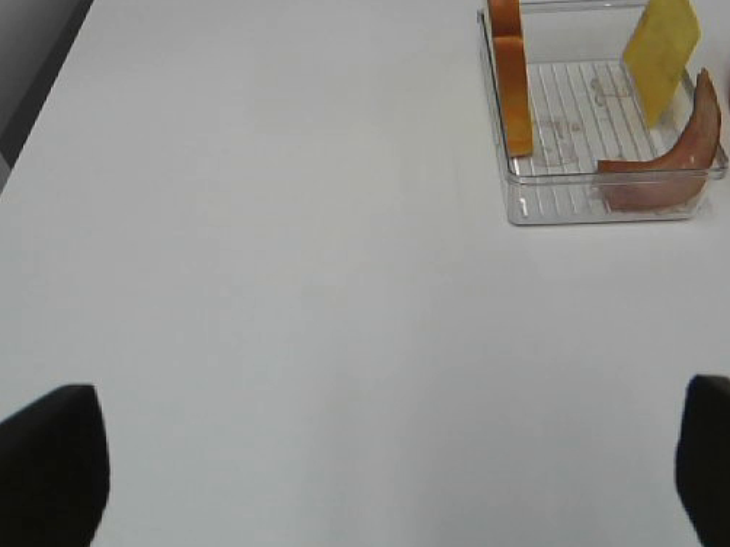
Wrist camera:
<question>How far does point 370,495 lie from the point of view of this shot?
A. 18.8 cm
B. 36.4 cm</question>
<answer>B</answer>
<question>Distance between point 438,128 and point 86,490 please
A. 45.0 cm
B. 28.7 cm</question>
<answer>A</answer>
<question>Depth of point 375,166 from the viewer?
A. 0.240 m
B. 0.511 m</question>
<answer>B</answer>
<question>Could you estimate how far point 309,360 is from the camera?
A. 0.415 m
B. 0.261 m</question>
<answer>A</answer>
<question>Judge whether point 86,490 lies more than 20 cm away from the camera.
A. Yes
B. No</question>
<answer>B</answer>
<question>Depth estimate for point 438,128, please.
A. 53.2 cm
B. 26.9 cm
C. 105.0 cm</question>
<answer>A</answer>
